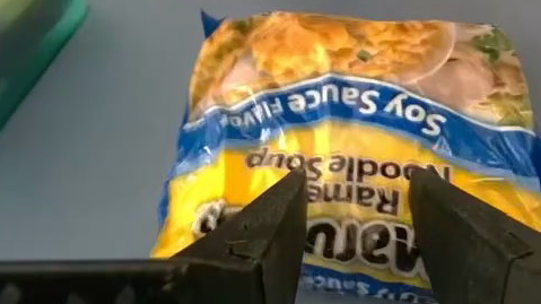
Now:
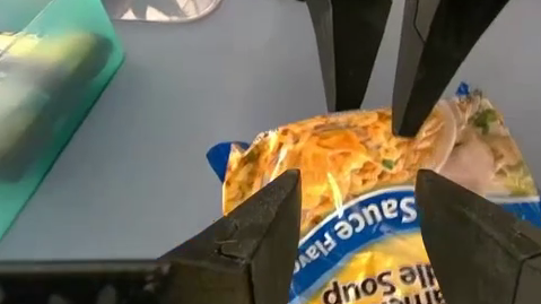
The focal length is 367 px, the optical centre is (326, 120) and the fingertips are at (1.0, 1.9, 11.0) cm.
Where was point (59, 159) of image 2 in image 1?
[2, 131]
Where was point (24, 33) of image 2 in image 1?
out of view
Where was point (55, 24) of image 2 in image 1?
out of view
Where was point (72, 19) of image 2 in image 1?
out of view
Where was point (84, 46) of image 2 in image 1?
out of view
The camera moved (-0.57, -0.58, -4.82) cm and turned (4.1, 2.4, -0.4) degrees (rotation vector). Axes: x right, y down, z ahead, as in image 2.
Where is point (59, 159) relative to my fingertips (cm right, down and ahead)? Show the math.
In image 1: (2, 131)
Lens distortion: small
With the camera's turn undone = (2, 131) rotated by (-4.1, -2.4, 0.4) degrees = (-28, 156)
Parallax in x = -28 - 59 = -87 px
Pixels from centre = -28 - 326 = -354 px
Depth = (focal length * move right - pixels from centre * move ahead) / parallax = (367 * (-0.57) - (-354) * (-4.82)) / (-87) = (-209.19 - 1706.28) / (-87) = -1915.47 / (-87) = 22.0 cm
Right of the camera ~ -16.2 cm
Down from the camera ~ 2.4 cm
From the fingertips = (right, down, depth) - fingertips = (-16.2, 2.4, 22.0) - (1.0, 1.9, 11.0) = (-17.2, 0.5, 11.0) cm
Between the fingers? no
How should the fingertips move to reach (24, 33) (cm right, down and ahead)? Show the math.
In image 1: out of view, so can't triangulate
Estimated depth ~ 18.9 cm
Right of the camera ~ -15.8 cm
Down from the camera ~ -4.6 cm
From the fingertips = (right, down, depth) - fingertips = (-15.8, -4.6, 18.9) - (1.0, 1.9, 11.0) = (-16.8, -6.5, 7.9) cm
Between the fingers? no
